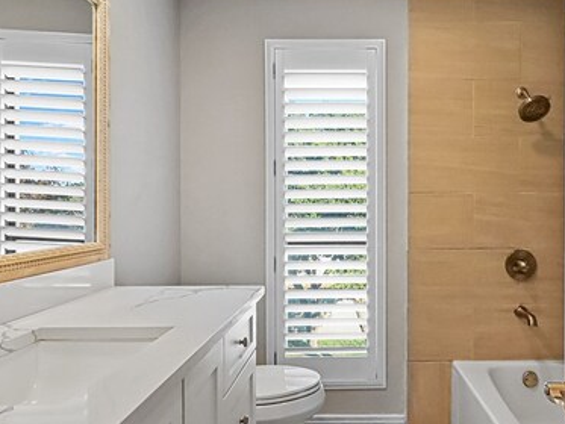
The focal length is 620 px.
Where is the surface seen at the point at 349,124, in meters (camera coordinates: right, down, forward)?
(0.36, -0.46, 3.24)

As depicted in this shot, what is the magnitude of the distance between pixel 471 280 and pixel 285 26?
1.70 meters

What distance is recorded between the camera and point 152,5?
2.93 metres

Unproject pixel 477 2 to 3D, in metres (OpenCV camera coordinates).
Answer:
(1.05, -1.13, 3.23)

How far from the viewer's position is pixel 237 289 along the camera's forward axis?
88.1 inches

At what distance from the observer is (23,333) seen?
5.15 ft

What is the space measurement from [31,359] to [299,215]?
1.91 m

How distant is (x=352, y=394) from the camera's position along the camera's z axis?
332 cm

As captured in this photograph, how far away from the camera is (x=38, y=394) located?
5.02ft

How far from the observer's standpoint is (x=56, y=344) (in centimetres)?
161

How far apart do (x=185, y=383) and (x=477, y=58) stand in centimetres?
254

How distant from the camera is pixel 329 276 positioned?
3.29 meters

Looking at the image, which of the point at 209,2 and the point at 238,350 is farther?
the point at 209,2

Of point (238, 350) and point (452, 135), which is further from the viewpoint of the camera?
point (452, 135)

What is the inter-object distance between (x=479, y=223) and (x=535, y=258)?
362 millimetres

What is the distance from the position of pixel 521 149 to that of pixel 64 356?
2537 mm

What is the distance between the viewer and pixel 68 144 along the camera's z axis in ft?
6.73

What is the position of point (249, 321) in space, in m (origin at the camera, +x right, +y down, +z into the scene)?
(-0.11, 0.38, 2.17)

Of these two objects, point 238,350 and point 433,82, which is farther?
point 433,82

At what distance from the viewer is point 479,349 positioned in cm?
324

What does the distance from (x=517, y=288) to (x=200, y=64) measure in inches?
82.6
